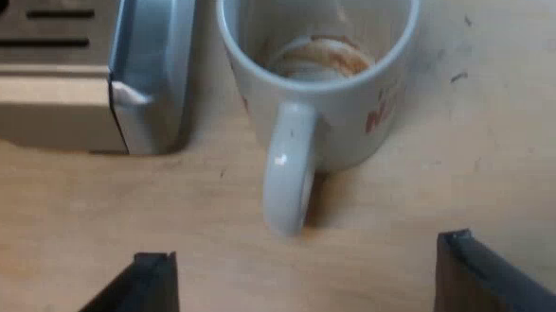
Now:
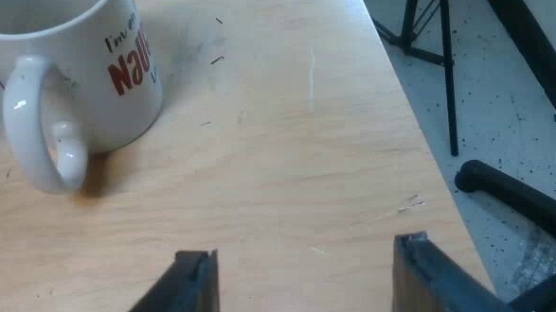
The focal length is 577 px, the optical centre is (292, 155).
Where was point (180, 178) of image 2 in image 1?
[402, 226]
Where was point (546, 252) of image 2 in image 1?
out of view
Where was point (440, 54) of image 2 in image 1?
out of view
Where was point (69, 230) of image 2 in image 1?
[281, 259]
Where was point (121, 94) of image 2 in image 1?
[368, 131]
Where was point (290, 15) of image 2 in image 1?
[555, 32]
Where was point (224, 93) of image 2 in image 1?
[463, 125]
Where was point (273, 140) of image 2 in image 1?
[514, 203]
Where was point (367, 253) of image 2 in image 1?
out of view
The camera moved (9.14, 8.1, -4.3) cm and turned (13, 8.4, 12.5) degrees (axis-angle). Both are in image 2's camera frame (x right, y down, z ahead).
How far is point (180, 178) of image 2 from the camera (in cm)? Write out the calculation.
Same point in image 1: (402, 226)
Lens distortion: small
Without the rotation = (402, 226) rotated by (-13, -8.4, -12.5) degrees = (347, 344)
Parallax in x = 347 - 180 = 167 px
Pixels from centre = 347 - 292 = 55 px
Depth = (focal length * move right - pixels from centre * move ahead) / parallax = (577 * 9.14 - 55 * (-4.3)) / 167 = (5273.78 - (-236.5)) / 167 = 5510.28 / 167 = 33.0 cm
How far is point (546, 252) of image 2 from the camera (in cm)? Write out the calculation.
Same point in image 1: out of view, so can't triangulate
Depth ~ 104.2 cm
